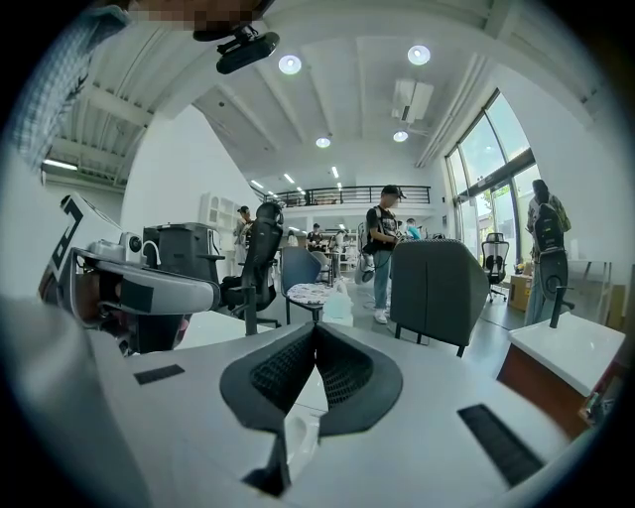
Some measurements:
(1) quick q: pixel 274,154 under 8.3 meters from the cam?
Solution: yes
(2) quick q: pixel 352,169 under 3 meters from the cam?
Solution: no
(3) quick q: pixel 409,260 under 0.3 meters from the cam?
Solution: no
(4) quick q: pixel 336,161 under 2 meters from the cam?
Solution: no
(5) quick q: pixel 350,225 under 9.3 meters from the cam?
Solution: yes
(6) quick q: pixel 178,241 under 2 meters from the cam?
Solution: yes
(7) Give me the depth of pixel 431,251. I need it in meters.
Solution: roughly 0.49 meters
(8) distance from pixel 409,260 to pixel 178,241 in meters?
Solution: roughly 1.84 meters
